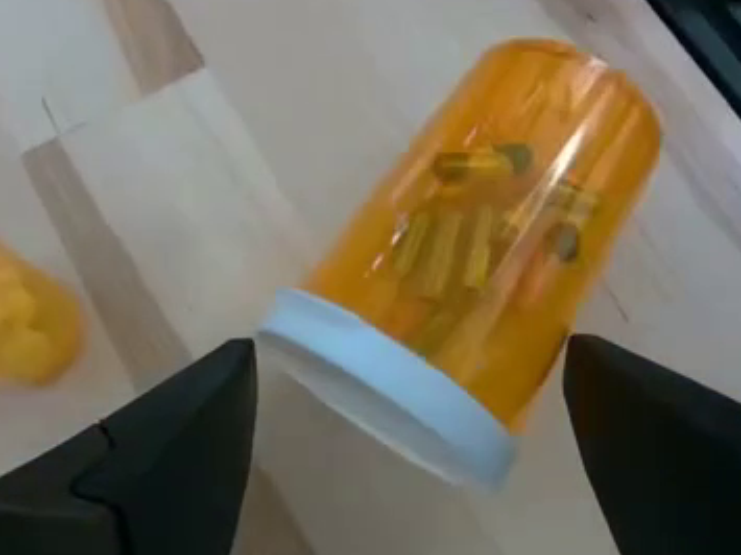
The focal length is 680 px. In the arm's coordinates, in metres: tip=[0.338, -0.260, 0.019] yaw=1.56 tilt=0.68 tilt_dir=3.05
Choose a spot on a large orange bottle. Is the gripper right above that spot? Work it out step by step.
Large orange bottle: at (479, 263)
Spot straight below the gripper: (412, 368)
Gap right in the picture ≈ 0.008 m
Gap up in the picture ≈ 0.012 m
Picture right, in the arm's axes = (cos(yaw), sin(yaw)) = (cos(1.56), sin(1.56)) = (0.011, 1.000)
Picture up, in the arm's axes = (-sin(yaw), cos(yaw)) = (-1.000, 0.011)
Move = gap right × picture right + gap up × picture up = 0.008 × (0.011, 1.000) + 0.012 × (-1.000, 0.011) = (-0.012, 0.008) m
Goal = tip + move = (0.338, -0.260) + (-0.012, 0.008) = (0.326, -0.252) m
Distance to move = √((-0.012)² + 0.008²) = 0.014 m
Lined up (within 0.02 m)? 0.014 < 0.02, so yes
